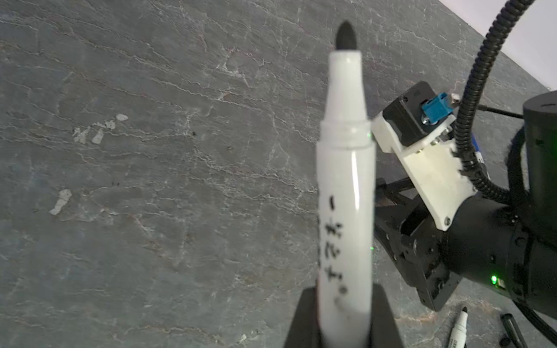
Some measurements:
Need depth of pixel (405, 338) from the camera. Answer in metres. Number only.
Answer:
0.28
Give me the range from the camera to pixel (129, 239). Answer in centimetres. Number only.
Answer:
25
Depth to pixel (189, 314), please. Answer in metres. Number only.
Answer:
0.25
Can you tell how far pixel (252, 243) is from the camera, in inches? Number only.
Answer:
11
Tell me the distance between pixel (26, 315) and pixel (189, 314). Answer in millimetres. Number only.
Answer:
93
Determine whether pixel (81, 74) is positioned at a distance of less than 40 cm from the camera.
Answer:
Yes
